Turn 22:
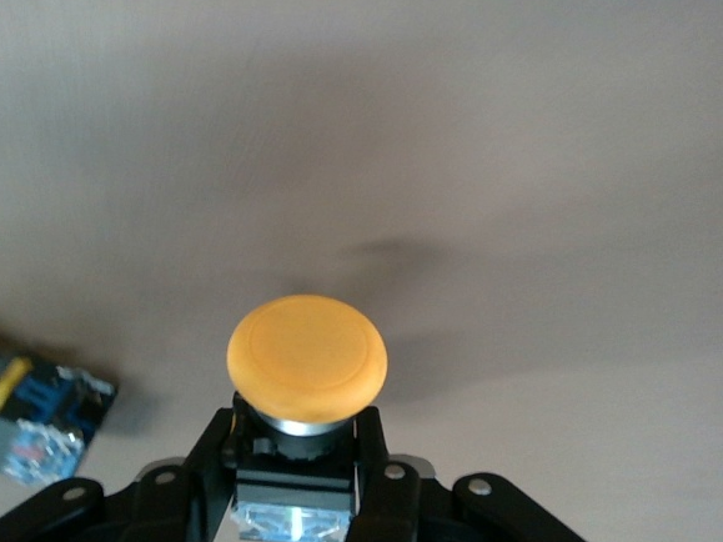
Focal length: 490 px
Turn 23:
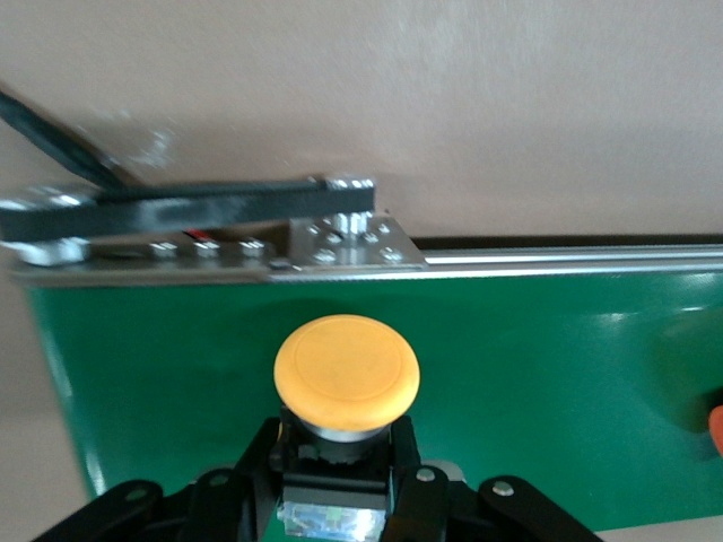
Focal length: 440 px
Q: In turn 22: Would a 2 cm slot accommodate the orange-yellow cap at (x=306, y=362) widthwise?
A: No
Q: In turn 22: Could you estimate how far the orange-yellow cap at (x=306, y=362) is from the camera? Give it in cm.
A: About 11.8 cm
